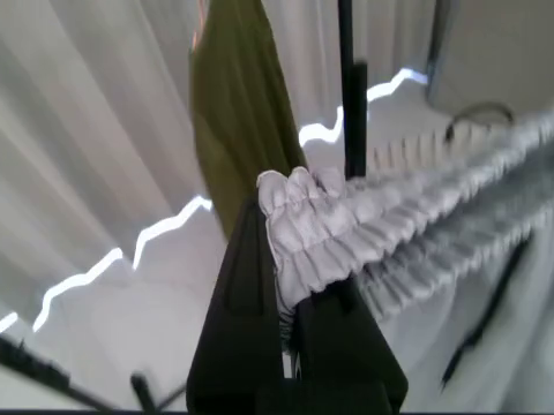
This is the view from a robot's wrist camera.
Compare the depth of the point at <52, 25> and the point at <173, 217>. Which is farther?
point at <173, 217>

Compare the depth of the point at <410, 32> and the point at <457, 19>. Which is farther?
point at <410, 32>

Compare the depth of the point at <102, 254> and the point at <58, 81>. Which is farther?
point at <102, 254>

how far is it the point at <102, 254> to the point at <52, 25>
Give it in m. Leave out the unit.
0.81

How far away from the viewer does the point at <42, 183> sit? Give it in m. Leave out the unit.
1.11

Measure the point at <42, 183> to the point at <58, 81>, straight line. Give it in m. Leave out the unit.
0.33

